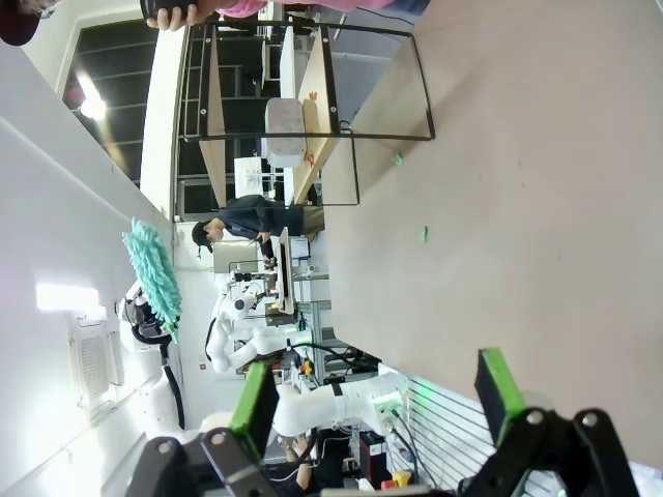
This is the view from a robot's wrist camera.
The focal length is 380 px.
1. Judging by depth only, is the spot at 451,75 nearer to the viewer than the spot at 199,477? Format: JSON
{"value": false}
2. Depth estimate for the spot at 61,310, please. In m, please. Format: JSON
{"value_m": 2.4}
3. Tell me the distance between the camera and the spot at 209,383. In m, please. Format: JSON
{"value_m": 5.0}
